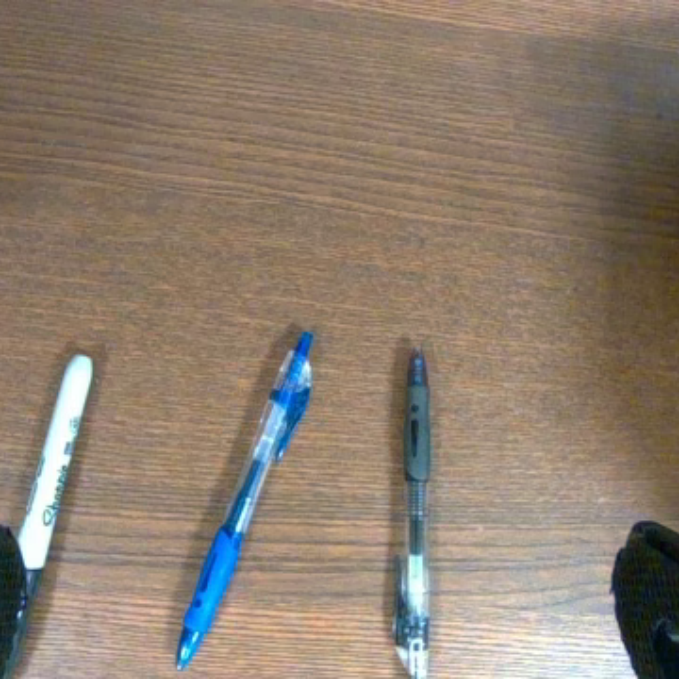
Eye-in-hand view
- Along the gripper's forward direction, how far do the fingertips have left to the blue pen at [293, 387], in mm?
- about 155 millimeters
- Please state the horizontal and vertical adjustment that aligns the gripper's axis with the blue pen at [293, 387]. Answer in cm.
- left: 1.5 centimeters and down: 6.1 centimeters
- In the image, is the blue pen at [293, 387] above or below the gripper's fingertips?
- above
